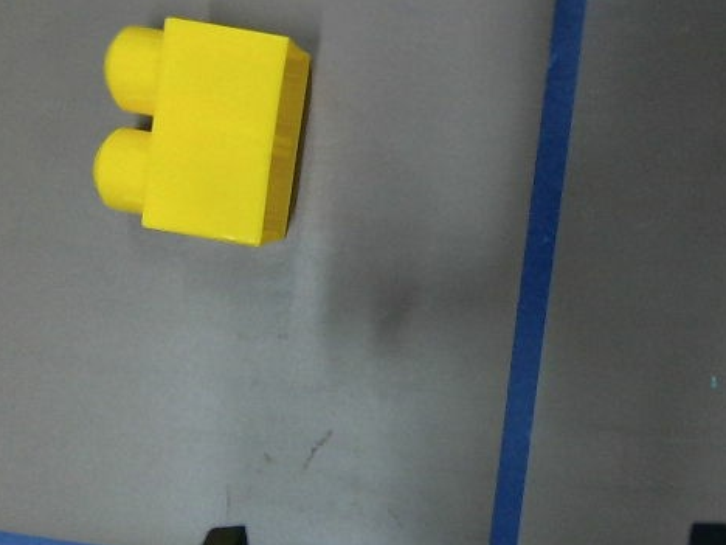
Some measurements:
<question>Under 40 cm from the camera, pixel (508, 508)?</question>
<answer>Yep</answer>
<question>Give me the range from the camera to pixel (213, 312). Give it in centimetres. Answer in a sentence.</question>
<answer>I'd say 25.6 cm.</answer>
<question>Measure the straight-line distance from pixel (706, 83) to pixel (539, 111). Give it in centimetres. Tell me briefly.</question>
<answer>Straight line: 5.4 cm.</answer>
